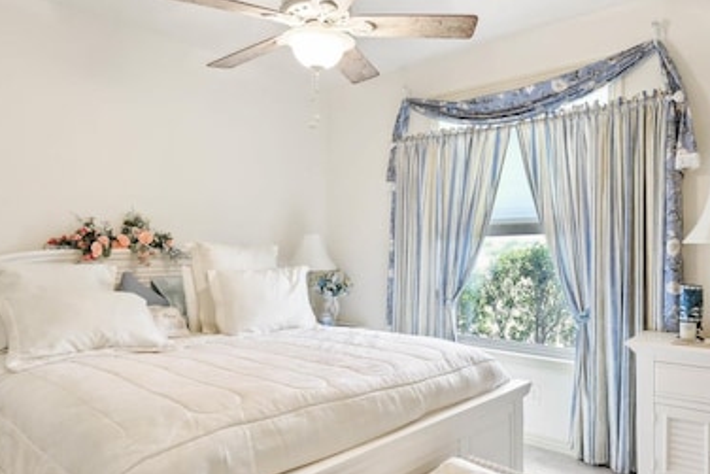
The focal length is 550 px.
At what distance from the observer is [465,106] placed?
3823 millimetres

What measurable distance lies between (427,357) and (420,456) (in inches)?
17.1

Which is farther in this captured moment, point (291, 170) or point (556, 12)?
point (291, 170)

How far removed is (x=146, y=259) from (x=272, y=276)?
82 centimetres

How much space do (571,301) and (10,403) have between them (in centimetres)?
291

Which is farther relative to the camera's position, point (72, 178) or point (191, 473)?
point (72, 178)

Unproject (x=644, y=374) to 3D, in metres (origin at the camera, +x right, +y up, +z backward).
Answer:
(1.42, -0.68, -2.70)

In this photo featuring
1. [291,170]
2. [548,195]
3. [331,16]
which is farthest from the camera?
[291,170]

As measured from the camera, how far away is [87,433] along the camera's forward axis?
151cm

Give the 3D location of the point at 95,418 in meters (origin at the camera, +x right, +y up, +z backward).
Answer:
(-0.75, -0.52, -1.56)

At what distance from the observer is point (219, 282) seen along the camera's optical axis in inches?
124

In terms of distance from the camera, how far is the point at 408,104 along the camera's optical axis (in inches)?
164

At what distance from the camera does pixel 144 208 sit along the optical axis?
11.7 feet

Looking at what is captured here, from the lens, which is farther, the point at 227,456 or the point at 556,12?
the point at 556,12

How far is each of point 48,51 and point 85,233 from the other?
1.07 metres

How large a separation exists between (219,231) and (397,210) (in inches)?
52.4

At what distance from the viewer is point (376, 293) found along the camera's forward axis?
4.42 metres

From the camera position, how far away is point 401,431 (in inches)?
79.7

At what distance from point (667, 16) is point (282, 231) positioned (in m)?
2.93

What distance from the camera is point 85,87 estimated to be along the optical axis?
3.34 metres

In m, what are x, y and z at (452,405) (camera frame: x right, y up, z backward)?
(0.41, -0.72, -2.33)

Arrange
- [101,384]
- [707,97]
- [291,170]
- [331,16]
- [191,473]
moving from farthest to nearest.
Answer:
[291,170] > [707,97] > [331,16] > [101,384] > [191,473]

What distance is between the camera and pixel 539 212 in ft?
11.5
